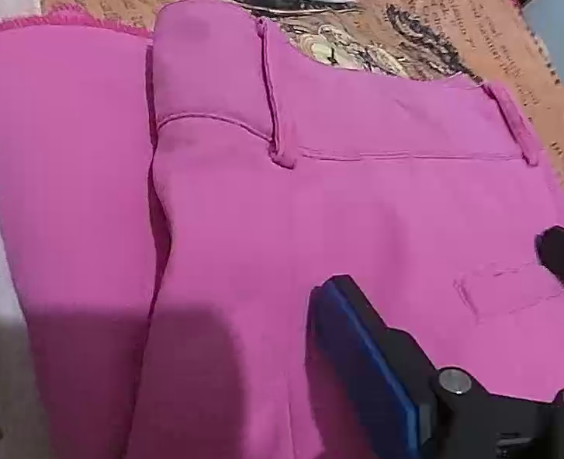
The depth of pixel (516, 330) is 15.4 cm.
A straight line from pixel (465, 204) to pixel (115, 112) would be 12.6 cm long.
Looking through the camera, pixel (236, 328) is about 10.1 cm away.
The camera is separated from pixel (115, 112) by 12.1 cm.
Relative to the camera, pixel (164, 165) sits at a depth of 11.2 cm.
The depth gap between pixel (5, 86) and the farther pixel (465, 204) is 5.8 cm.
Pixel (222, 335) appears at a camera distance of 9.9 cm.
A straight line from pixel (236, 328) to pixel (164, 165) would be 4.3 cm long.
